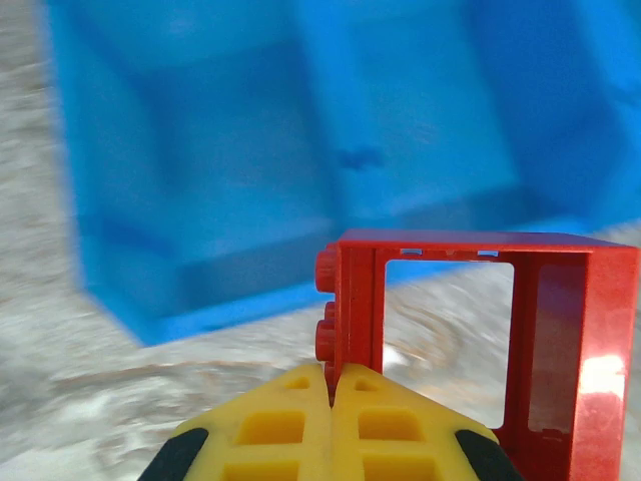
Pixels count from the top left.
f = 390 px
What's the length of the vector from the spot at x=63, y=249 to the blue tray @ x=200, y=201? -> 4.5 inches.
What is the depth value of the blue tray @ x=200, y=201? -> 12.2 inches.
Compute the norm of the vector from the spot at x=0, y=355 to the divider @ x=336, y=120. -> 12.4 inches.
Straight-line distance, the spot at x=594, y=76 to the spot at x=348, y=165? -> 6.6 inches.
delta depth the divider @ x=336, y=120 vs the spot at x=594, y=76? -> 3.9 inches.
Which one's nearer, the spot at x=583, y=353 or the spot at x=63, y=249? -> The spot at x=583, y=353.
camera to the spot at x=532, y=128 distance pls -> 11.2 inches.
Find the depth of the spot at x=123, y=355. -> 11.6 inches.
